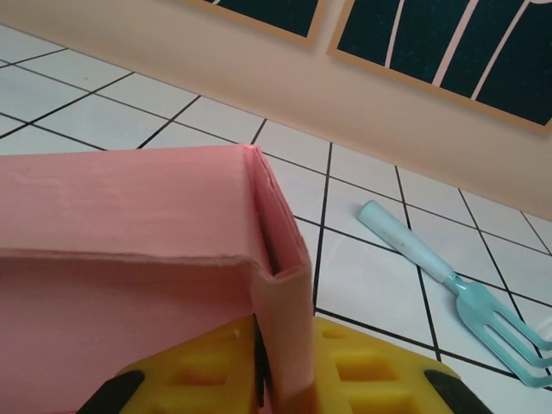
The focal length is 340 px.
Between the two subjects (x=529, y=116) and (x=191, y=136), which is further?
(x=529, y=116)

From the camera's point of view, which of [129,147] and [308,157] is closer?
[129,147]

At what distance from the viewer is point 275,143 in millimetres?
439

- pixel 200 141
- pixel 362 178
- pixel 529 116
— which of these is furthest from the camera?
pixel 529 116

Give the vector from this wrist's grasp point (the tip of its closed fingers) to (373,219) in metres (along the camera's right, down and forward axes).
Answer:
(0.095, -0.026, 0.247)

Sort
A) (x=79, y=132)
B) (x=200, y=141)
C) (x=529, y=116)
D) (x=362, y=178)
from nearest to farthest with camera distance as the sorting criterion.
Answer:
(x=79, y=132) → (x=200, y=141) → (x=362, y=178) → (x=529, y=116)

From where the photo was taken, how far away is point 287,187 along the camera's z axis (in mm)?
368

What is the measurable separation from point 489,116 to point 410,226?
229 mm

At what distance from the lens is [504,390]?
24.4 cm

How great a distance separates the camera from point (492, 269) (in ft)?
1.18

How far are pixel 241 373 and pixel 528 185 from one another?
600mm

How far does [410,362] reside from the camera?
0.214ft

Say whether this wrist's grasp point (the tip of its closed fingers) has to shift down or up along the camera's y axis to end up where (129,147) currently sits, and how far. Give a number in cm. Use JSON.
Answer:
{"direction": "up", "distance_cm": 9.7}

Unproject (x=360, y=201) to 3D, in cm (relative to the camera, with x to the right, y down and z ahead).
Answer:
(9.7, -1.1, 39.0)

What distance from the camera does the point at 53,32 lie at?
0.51 meters

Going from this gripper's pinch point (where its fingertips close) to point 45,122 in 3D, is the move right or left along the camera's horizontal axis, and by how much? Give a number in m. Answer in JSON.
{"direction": "left", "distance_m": 0.229}

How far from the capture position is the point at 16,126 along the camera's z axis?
0.32 metres

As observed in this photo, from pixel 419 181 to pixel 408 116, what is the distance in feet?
0.31

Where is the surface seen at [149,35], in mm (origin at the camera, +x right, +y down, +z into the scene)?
(-182, -253, 488)

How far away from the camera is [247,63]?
1.594ft

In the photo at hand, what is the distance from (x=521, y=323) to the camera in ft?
0.98

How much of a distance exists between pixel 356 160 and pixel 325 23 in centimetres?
18.4

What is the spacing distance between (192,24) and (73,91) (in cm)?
18.6

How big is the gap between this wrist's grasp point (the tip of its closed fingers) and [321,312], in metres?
0.17

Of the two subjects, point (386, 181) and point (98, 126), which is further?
point (386, 181)

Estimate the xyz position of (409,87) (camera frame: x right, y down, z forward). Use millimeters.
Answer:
(184, -170, 467)

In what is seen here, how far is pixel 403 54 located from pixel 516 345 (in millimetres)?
360
